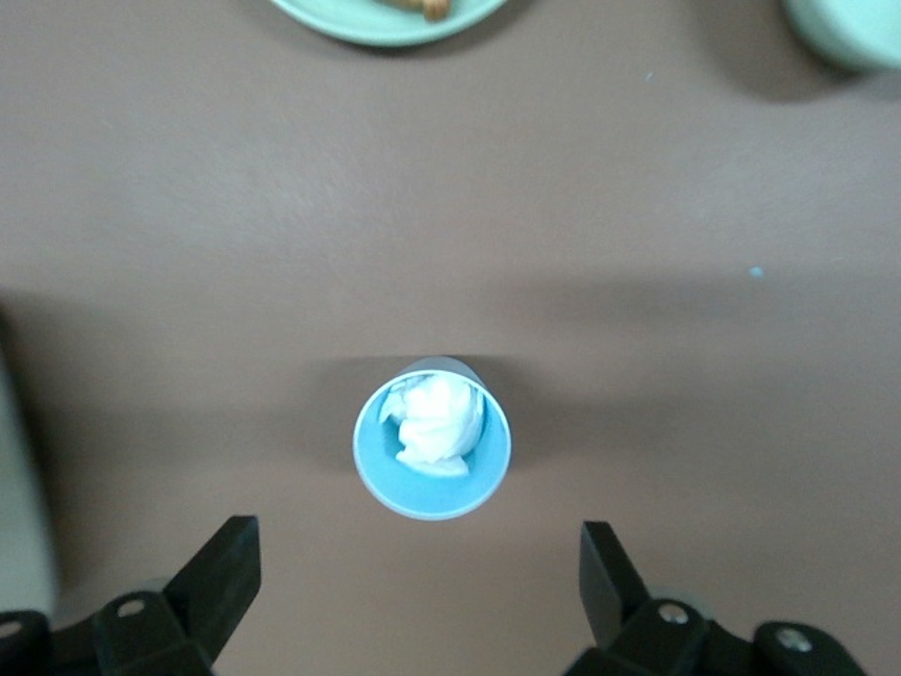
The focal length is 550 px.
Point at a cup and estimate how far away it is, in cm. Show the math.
Location: (417, 496)
Edge pixels: (370, 492), (493, 398)
Size in pixels = √((493 - 370)² + (492 - 398)²) = 155 px
Real size ≈ 8.8 cm
Distance from the camera = focal length × real size / size in pixels = 550 × 8.8 / 155 = 31.2 cm
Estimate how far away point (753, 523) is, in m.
0.360
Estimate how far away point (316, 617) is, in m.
0.377
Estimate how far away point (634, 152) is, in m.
0.319
